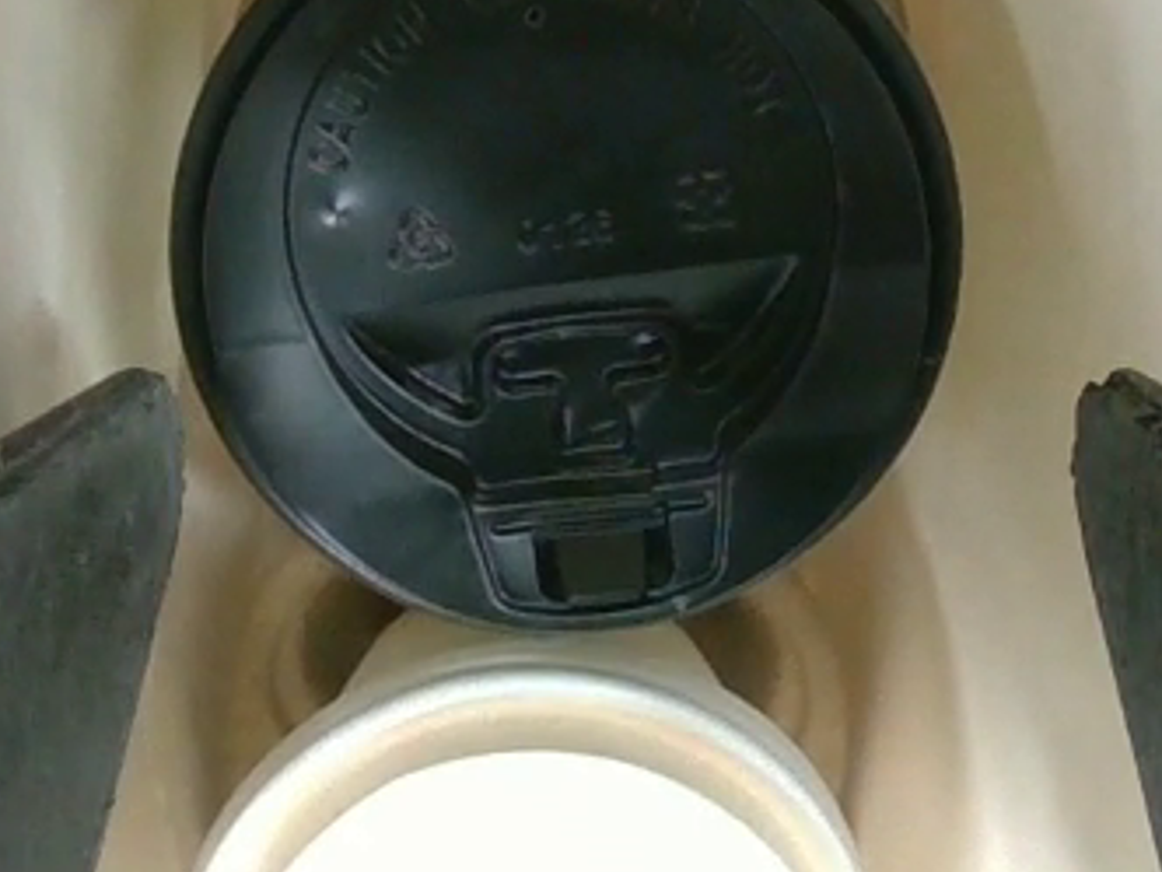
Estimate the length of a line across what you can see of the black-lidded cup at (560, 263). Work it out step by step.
Real size ≈ 8.3 cm
Edges: (172, 248), (958, 280)
Size in the image = sqrt((958 - 172)^2 + (280 - 248)^2) = 787 px
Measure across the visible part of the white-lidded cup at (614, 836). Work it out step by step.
Real size ≈ 7.7 cm
Edges: (208, 836), (852, 836)
Size in the image = 852 - 208 = 644 px
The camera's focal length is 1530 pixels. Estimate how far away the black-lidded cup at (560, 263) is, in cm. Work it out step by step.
Distance from the camera = focal length * real size / size in the image = 1530 * 8.3 / 787 = 16.1 cm
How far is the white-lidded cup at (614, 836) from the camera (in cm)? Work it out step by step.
Distance from the camera = focal length * real size / size in the image = 1530 * 7.7 / 644 = 18.3 cm
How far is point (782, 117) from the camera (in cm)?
15.7
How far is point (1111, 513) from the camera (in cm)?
14.0
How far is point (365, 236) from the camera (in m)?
0.16
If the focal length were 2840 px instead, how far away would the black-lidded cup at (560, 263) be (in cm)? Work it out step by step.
Distance from the camera = focal length * real size / size in the image = 2840 * 8.3 / 787 = 30.0 cm
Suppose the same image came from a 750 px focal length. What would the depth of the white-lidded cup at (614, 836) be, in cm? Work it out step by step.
Distance from the camera = focal length * real size / size in the image = 750 * 7.7 / 644 = 9.0 cm
